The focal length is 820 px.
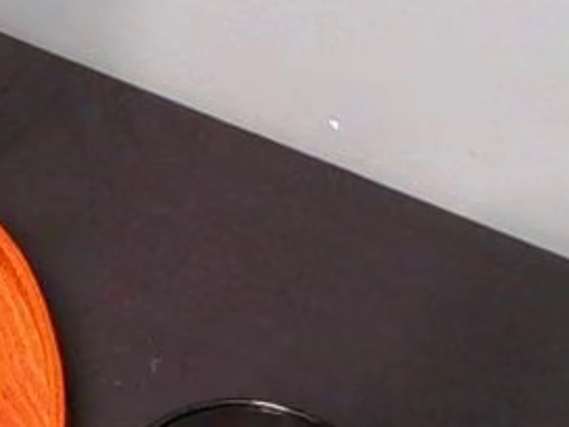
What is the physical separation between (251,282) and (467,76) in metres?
0.11

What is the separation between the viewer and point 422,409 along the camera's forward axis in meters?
0.27

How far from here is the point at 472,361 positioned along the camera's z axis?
0.28m

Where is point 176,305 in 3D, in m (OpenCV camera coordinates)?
(-0.040, 0.034, 0.295)

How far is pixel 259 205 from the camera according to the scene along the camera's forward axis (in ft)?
1.13

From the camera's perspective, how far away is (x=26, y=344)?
0.887ft

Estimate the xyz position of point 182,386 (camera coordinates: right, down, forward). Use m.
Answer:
(-0.034, 0.057, 0.265)

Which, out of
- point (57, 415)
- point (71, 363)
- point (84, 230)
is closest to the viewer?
point (57, 415)

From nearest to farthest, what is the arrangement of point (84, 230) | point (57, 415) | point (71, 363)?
point (57, 415), point (71, 363), point (84, 230)

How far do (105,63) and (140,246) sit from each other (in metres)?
0.14

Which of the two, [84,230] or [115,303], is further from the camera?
[84,230]

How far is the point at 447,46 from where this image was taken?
1.042 ft

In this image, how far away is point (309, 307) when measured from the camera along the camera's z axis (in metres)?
0.30

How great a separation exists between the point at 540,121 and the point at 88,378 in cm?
18.7

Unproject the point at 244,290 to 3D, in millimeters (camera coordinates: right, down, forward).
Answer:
(-15, 29, 303)

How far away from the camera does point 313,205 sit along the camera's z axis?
1.136 ft

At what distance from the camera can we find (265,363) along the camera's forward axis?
0.906ft

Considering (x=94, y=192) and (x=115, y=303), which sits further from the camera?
(x=94, y=192)

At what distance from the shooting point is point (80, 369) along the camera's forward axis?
267 millimetres

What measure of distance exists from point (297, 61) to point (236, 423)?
19.9cm

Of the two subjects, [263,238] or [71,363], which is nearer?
[71,363]

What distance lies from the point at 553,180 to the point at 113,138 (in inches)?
7.41

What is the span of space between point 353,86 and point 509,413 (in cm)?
14.8
